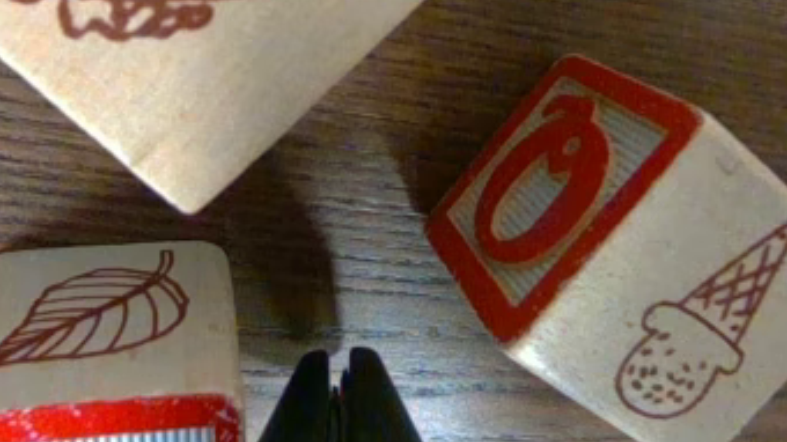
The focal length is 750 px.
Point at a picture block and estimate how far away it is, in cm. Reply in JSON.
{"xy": [656, 274], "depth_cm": 7.2}
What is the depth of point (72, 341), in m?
0.077
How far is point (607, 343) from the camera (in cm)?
7.3
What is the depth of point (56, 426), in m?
0.069
